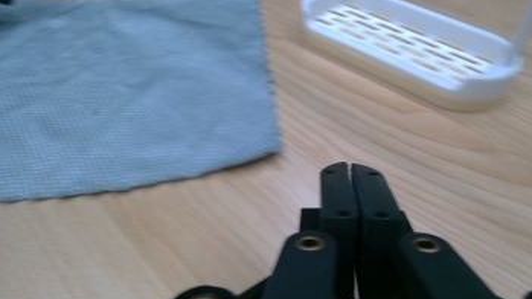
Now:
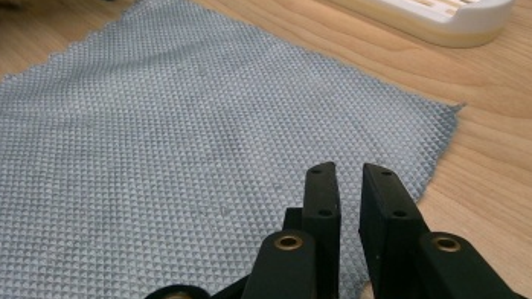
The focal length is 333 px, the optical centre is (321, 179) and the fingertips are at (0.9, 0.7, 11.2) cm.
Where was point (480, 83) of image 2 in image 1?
[488, 149]
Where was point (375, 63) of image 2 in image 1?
[386, 125]
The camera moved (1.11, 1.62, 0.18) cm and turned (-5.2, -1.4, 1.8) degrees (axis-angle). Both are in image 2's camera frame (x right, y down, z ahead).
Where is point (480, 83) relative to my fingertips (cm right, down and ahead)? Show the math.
Match in image 1: (488, 149)
Lens distortion: small
With the camera's turn undone = (488, 149) rotated by (5.2, 1.4, -1.8) degrees = (499, 112)
Shift in y = 112 - 83 = 29 px
Pixels from centre = 112 - 179 = -67 px
Depth = (focal length * move down - pixels from centre * move ahead) / shift = (333 * 1.62 - (-67) * 0.18) / 29 = (539.46 - (-12.06)) / 29 = 551.52 / 29 = 19.0 cm
Right of the camera ≈ 9.2 cm
Down from the camera ≈ -5.6 cm
Offset = (right, down, depth) - fingertips = (9.2, -5.6, 19.0) - (0.9, 0.7, 11.2) = (8.3, -6.3, 7.8) cm
Between the fingers? no
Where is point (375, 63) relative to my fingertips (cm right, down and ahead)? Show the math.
Match in image 1: (386, 125)
Lens distortion: small
With the camera's turn undone = (386, 125) rotated by (5.2, 1.4, -1.8) degrees = (394, 91)
Shift in y = 91 - 63 = 28 px
Pixels from centre = 91 - 179 = -88 px
Depth = (focal length * move down - pixels from centre * move ahead) / shift = (333 * 1.62 - (-88) * 0.18) / 28 = (539.46 - (-15.84)) / 28 = 555.3 / 28 = 19.8 cm
Right of the camera = (x - centre x) * depth / focal length = (375 - 321) * 19.8 / 333 = 3.2 cm
Down from the camera = (y - centre y) * depth / focal length = (63 - 179) * 19.8 / 333 = -6.9 cm
Offset = (right, down, depth) - fingertips = (3.2, -6.9, 19.8) - (0.9, 0.7, 11.2) = (2.3, -7.6, 8.6) cm
Between the fingers? no
